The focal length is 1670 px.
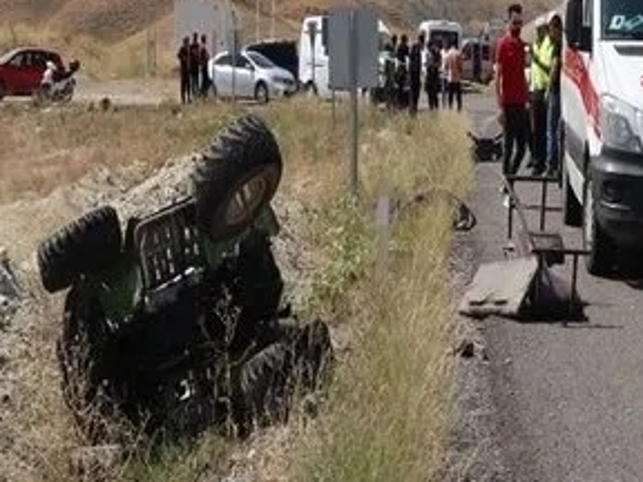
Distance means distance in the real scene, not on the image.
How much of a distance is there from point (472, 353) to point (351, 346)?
851 millimetres

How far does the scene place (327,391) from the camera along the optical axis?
8.62m

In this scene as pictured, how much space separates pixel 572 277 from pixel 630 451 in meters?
4.39

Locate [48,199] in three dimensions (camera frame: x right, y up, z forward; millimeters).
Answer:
(-4196, 634, 25556)

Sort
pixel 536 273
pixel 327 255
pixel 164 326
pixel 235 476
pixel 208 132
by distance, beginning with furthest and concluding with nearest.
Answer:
1. pixel 208 132
2. pixel 327 255
3. pixel 536 273
4. pixel 164 326
5. pixel 235 476

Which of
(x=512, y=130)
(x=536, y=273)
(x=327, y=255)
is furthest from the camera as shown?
(x=512, y=130)

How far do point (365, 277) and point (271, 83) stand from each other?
125ft

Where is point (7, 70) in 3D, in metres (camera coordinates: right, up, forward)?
(-9.68, 5.27, 51.38)

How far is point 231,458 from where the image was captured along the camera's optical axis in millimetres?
8726

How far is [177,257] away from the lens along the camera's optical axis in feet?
32.3

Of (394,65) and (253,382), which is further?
(394,65)

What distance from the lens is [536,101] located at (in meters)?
20.3

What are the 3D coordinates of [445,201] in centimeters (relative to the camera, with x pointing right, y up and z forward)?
(121, 38, 1626)

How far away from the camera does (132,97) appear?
56.3 m

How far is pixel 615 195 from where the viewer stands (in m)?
12.5

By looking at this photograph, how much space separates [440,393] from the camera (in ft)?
26.9

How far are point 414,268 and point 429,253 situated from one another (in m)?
0.83

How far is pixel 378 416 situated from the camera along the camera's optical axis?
737 cm

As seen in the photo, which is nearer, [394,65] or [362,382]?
[362,382]

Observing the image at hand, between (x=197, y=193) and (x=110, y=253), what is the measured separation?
2.11ft

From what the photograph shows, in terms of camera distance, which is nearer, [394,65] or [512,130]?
[512,130]

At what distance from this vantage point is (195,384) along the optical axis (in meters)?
9.56

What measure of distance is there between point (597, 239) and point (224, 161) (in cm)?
453
